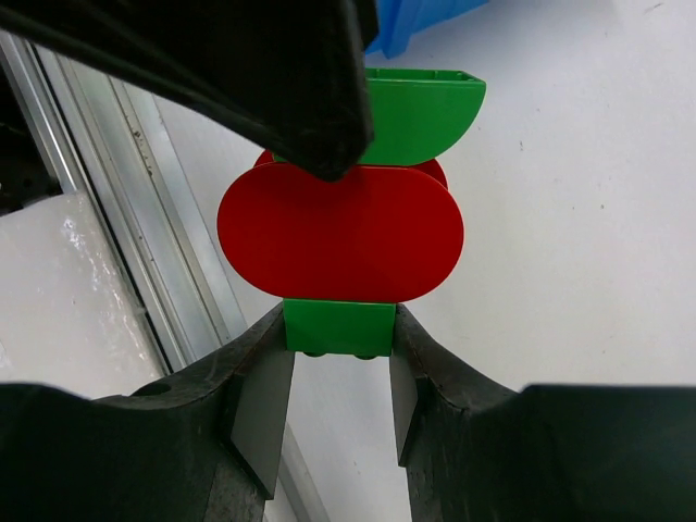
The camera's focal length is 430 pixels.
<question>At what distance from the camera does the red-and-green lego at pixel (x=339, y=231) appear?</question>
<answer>0.108 m</answer>
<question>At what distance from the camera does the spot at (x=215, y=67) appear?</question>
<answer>0.064 m</answer>
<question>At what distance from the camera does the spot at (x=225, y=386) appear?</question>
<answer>0.078 m</answer>
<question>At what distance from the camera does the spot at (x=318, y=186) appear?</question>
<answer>0.103 m</answer>
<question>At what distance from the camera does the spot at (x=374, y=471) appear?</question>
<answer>0.309 m</answer>
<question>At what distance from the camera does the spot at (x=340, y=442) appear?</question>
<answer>0.308 m</answer>
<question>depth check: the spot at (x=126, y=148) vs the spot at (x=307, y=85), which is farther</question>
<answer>the spot at (x=126, y=148)</answer>
